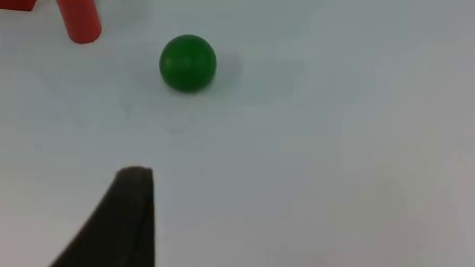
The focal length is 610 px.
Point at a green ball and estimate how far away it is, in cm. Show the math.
Position in the image: (188, 59)
Opposite edges: (159, 63), (216, 63)
Apparent size = 216 - 159 = 57 px
Physical size ~ 4.2 cm
Distance = focal length * physical size / apparent size = 610 * 4.2 / 57 = 44.9 cm
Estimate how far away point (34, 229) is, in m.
0.412
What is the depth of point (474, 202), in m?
0.406
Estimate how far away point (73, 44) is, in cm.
51.6
